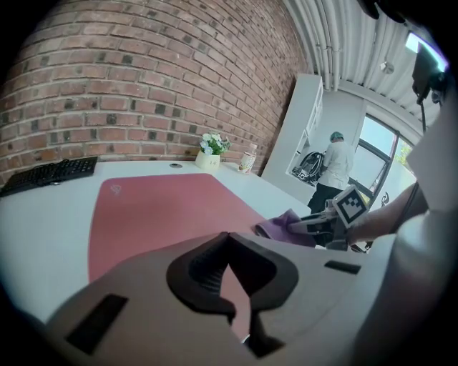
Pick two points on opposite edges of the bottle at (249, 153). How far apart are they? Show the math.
True span: about 17.1 cm
Edges: (243, 172), (253, 143)
Span in pixels = sqrt((253 - 243)^2 + (172 - 143)^2) = 31 px
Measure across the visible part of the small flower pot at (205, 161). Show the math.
True span: about 12.0 cm
Edges: (196, 158), (219, 164)
Span in pixels = sqrt((219 - 196)^2 + (164 - 158)^2) = 24 px
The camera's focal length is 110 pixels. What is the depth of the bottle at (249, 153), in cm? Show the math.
Depth = focal length * true span / span in pixels = 110 * 17.1 / 31 = 60.7 cm
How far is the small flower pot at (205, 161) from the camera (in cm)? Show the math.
Depth = focal length * true span / span in pixels = 110 * 12.0 / 24 = 55.0 cm
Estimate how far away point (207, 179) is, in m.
0.430
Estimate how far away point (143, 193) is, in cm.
24.2
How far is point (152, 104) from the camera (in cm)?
33.1
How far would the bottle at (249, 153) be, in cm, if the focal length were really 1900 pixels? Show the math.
Depth = focal length * true span / span in pixels = 1900 * 17.1 / 31 = 1048.1 cm
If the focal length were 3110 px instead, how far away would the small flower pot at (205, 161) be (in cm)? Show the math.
Depth = focal length * true span / span in pixels = 3110 * 12.0 / 24 = 1555.0 cm
